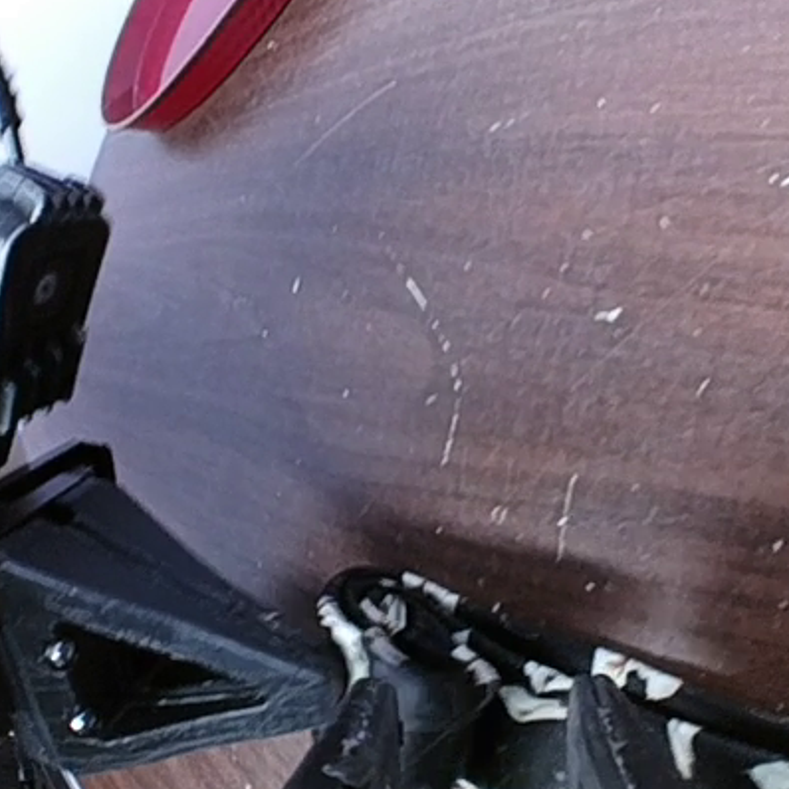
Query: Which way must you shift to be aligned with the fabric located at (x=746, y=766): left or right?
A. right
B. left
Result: A. right
